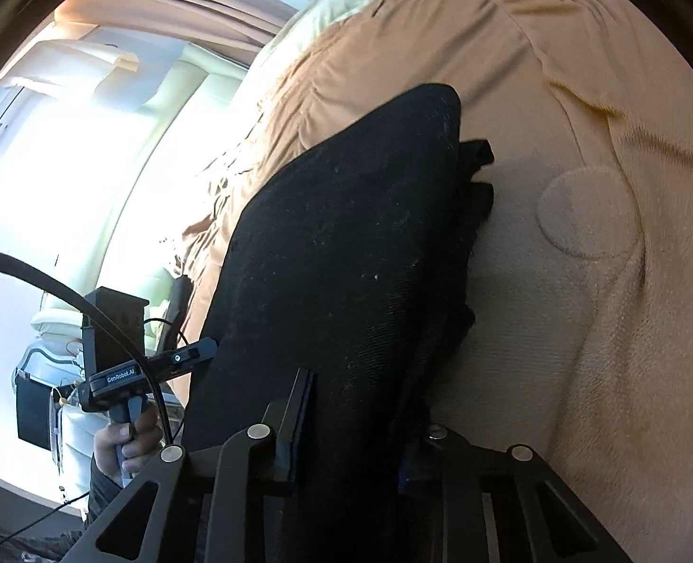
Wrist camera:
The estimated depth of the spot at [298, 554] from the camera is 6 cm.
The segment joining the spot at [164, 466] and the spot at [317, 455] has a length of 5 cm.
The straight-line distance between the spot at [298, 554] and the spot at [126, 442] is 24 cm.
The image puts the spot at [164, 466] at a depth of 6 cm.
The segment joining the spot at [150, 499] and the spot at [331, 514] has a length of 5 cm.
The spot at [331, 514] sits 7 cm from the camera.
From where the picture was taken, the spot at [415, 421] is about 8 cm away.
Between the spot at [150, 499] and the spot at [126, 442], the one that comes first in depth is the spot at [150, 499].
